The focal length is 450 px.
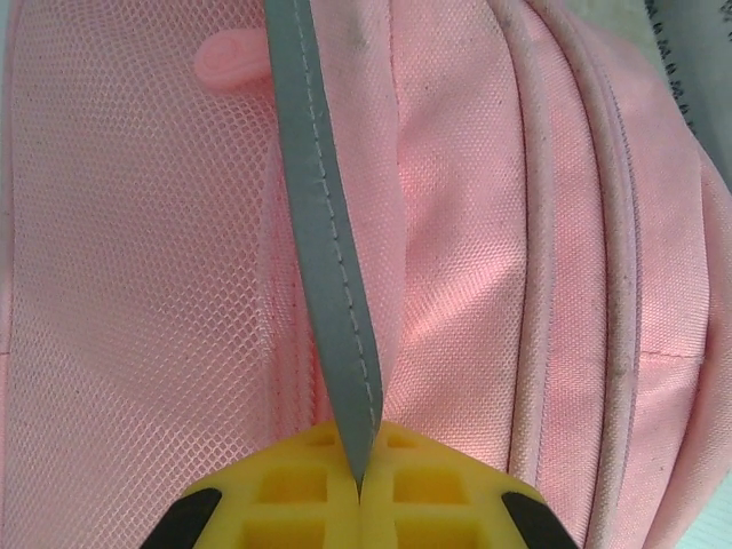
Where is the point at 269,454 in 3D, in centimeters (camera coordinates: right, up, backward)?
(-1.5, -2.9, -7.4)

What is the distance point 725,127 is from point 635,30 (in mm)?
182

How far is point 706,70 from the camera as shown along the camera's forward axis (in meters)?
0.587

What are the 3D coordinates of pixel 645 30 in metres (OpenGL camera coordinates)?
(0.359, 0.310, -0.557)

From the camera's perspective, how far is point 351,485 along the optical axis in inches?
2.59

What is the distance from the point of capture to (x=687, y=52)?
0.597 metres

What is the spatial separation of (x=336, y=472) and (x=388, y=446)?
1.2 cm

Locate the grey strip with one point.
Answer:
(333, 252)

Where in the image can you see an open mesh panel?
(126,263)

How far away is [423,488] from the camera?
2.84 inches

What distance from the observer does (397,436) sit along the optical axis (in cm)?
8.2

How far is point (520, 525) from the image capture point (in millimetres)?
56

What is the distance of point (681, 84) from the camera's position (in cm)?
61.0

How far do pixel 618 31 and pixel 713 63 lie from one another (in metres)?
0.156

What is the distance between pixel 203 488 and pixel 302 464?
15mm

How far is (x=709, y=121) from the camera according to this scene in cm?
59.7
